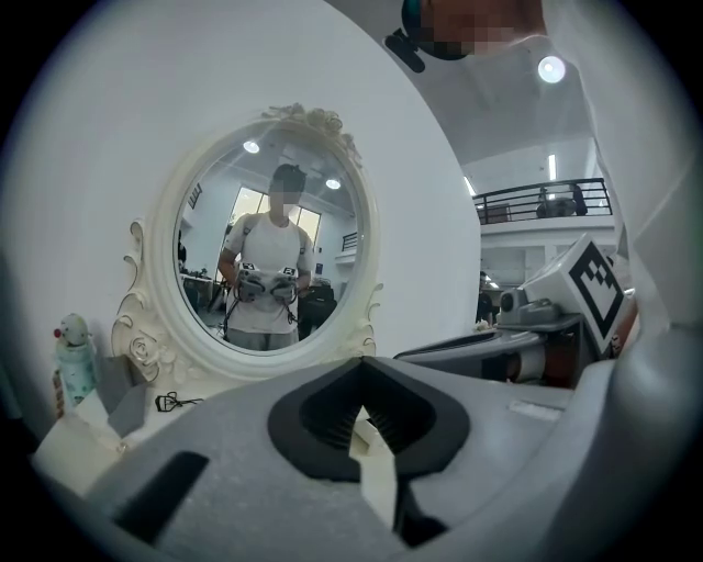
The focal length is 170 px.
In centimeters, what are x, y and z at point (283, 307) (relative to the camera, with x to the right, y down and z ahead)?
(-18.0, 7.2, 38.6)

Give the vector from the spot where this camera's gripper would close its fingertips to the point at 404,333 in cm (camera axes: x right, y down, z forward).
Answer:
(18.4, 16.7, 52.7)

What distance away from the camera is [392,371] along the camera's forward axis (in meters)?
0.084

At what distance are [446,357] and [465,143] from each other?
5.424 meters

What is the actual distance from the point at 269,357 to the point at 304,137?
57.8cm

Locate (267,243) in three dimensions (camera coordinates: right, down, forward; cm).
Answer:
(-21.3, -8.4, 36.2)

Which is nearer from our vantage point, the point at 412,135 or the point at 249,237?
the point at 249,237

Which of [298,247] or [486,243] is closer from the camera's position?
[298,247]

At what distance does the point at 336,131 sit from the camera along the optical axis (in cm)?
37.8

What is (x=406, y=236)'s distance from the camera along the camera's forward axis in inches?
24.37

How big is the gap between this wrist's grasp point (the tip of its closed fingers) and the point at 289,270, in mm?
344

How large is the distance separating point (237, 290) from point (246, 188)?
23.7 cm

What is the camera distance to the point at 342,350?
0.441 metres

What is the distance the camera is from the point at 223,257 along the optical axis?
0.990 feet

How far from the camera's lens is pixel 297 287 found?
40.6 centimetres

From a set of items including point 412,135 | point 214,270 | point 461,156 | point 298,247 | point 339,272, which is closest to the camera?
point 214,270

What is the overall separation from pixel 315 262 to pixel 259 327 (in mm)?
214

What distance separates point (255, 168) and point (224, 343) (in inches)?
16.07

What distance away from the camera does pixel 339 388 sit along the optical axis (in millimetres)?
78

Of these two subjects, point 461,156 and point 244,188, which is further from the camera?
point 461,156

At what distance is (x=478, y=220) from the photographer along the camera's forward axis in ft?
5.006

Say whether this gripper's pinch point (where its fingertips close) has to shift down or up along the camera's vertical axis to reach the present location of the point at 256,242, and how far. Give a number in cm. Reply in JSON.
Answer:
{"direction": "up", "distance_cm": 13.8}

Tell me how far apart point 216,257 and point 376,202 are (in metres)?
0.450

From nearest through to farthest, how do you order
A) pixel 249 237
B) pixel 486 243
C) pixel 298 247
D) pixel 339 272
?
pixel 249 237, pixel 298 247, pixel 339 272, pixel 486 243

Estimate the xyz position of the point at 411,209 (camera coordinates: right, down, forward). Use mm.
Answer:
(224, -288, 640)

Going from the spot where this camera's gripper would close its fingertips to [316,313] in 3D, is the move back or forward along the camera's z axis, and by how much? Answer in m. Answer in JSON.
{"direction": "forward", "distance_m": 0.321}

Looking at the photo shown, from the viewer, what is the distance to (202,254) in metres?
0.270
